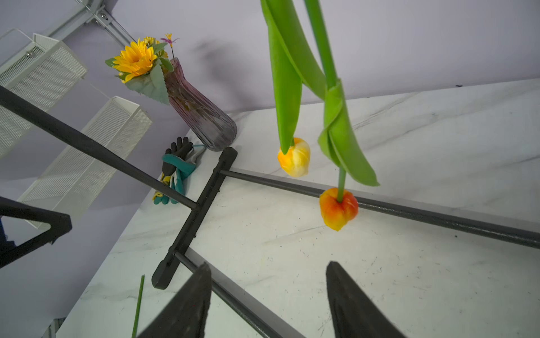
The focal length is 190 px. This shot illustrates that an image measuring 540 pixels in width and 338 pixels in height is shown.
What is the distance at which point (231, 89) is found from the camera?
0.58 metres

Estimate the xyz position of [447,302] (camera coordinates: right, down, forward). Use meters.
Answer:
(0.176, 0.125, 0.185)

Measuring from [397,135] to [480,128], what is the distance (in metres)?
0.09

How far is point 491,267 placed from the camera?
0.598ft

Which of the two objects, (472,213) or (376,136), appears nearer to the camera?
(472,213)

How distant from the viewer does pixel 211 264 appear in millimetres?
353

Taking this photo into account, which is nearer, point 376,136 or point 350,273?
point 350,273

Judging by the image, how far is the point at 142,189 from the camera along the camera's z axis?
26.01 inches

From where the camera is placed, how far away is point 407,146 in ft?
0.92

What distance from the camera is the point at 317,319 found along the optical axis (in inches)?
9.05

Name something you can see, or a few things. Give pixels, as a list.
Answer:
- yellow tulip (294, 160)

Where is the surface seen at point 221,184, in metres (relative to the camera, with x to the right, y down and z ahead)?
(-0.109, 0.043, 0.455)

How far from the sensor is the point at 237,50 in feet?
1.46

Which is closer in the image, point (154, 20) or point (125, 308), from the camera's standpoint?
point (125, 308)

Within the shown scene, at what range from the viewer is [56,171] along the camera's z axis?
1.592 ft

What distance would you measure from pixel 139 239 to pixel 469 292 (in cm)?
64.3

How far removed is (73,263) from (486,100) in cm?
97.2

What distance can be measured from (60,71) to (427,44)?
684mm
